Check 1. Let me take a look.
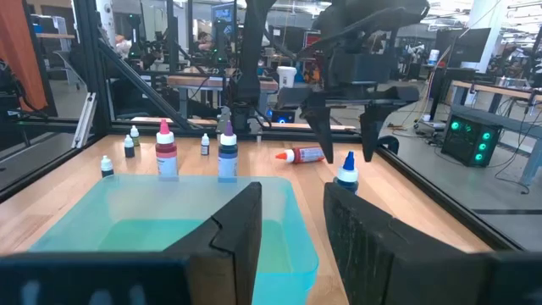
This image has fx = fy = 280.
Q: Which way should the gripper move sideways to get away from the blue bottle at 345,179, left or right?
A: Left.
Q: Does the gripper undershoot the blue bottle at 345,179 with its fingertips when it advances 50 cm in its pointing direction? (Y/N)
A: N.
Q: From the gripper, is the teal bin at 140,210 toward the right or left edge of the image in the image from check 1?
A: Left.
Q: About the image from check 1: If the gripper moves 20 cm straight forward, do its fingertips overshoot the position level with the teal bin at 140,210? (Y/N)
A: N.
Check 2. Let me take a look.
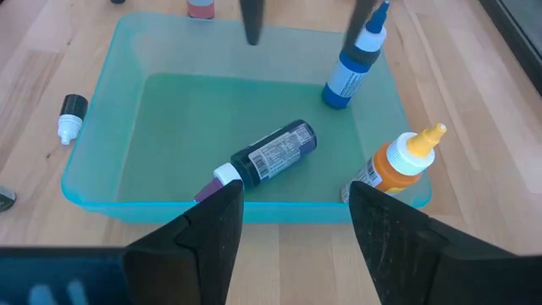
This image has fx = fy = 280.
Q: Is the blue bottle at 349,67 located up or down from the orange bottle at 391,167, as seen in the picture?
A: Up.
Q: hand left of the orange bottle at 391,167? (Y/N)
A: Y.
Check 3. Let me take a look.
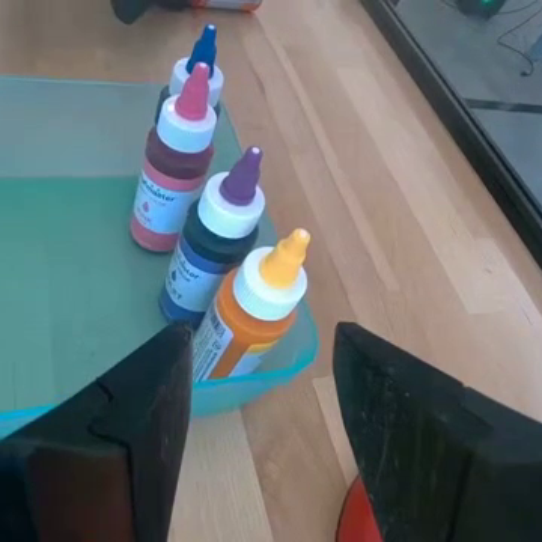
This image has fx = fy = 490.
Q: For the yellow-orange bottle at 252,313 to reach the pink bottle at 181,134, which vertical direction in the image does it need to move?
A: Up.
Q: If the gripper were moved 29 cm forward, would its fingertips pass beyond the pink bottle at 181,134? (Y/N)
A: Y.
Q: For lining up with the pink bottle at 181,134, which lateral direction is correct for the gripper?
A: Left.
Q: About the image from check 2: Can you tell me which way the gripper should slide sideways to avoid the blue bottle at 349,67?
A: Left.
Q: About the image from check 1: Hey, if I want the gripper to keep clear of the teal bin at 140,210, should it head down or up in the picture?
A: Up.
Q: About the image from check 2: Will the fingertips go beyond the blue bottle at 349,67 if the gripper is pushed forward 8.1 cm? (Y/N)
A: N.
